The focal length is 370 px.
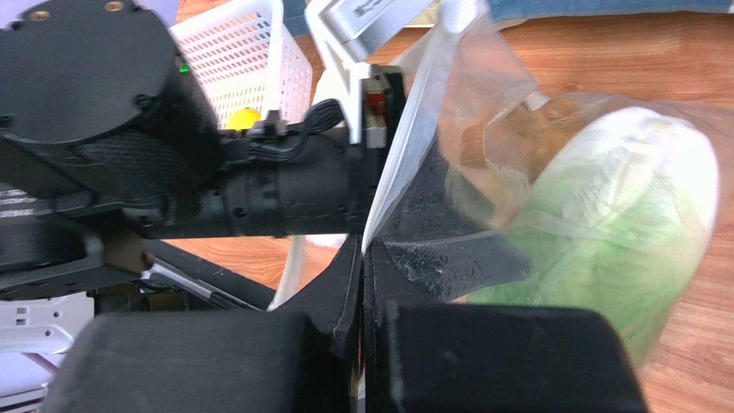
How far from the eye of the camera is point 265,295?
0.471 metres

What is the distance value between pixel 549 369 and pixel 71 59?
13.9 cm

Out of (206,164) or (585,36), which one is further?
(585,36)

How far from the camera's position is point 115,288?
0.433 m

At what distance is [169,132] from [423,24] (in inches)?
11.63

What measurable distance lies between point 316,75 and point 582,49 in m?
0.298

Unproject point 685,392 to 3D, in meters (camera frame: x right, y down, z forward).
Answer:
(0.219, 0.127, 0.249)

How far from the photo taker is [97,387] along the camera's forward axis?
3.0 centimetres

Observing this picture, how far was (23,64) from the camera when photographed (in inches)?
4.15

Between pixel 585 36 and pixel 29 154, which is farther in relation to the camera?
pixel 585 36

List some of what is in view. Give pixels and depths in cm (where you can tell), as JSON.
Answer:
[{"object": "yellow lemon", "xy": [242, 118], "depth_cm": 47.3}, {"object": "cabbage", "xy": [602, 258]}]

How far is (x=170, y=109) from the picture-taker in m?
0.114

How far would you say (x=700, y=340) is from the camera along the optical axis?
9.80 inches

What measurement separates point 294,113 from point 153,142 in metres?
0.332

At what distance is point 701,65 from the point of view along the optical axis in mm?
271

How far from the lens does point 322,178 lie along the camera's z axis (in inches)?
6.60

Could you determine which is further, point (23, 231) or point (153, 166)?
point (23, 231)

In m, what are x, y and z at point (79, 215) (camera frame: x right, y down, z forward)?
(-0.116, 0.004, 0.150)
